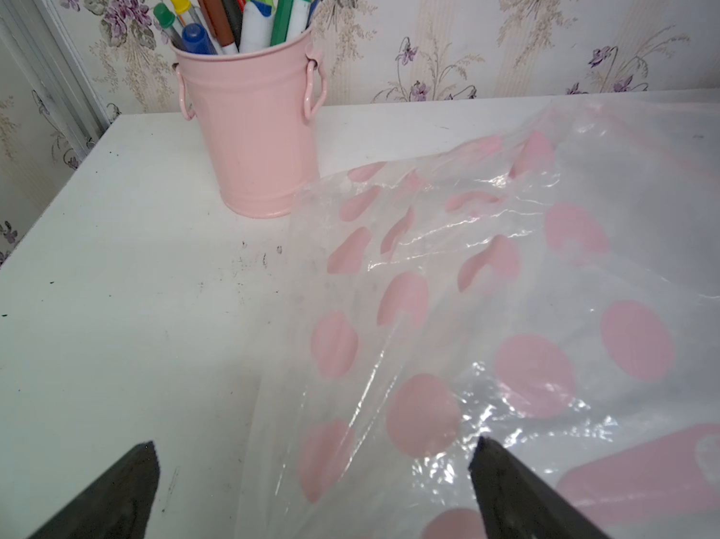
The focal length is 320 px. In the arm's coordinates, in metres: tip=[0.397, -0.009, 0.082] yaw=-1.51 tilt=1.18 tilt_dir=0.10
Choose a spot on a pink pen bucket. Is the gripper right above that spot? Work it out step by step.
Pink pen bucket: at (260, 136)
Going straight down, the gripper lands at: (330, 500)
Offset right in the picture ~ -0.037 m
Offset up in the picture ~ 0.183 m
Picture right, in the arm's axes = (cos(yaw), sin(yaw)) = (cos(-1.51), sin(-1.51)) = (0.061, -0.998)
Picture up, in the arm's axes = (-sin(yaw), cos(yaw)) = (0.998, 0.061)
Move = offset right * picture right + offset up * picture up = -0.037 * (0.061, -0.998) + 0.183 * (0.998, 0.061) = (0.180, 0.048) m
New position = tip + move = (0.397, -0.009) + (0.180, 0.048) = (0.577, 0.039) m
Length of the move = sqrt(0.180**2 + 0.048**2) = 0.186 m
Lined up (within 0.02 m)? 0.186 >= 0.02, so no
